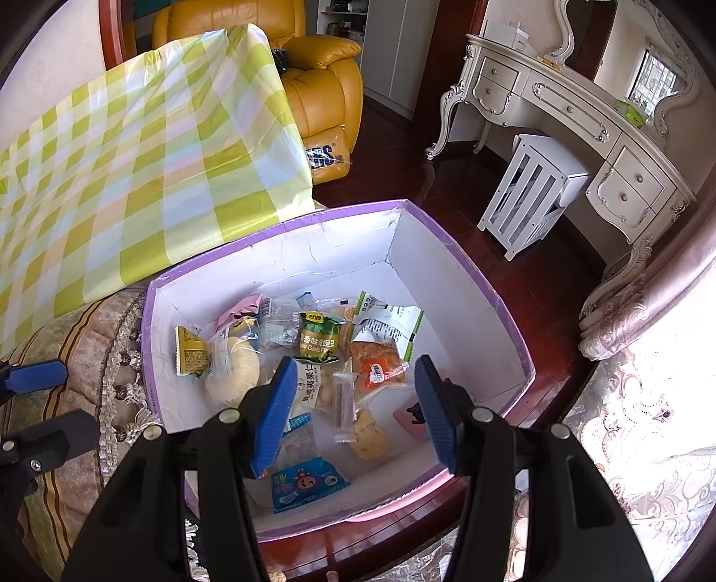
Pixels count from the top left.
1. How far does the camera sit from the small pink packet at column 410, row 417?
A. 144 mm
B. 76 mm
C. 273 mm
C
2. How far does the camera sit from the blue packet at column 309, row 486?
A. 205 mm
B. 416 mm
A
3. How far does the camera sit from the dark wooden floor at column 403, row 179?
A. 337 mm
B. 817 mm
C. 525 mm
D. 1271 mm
D
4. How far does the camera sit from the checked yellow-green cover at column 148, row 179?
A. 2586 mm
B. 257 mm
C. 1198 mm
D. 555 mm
B
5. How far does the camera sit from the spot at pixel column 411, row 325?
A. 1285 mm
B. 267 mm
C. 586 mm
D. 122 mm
B
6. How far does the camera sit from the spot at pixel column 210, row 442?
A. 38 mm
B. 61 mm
B
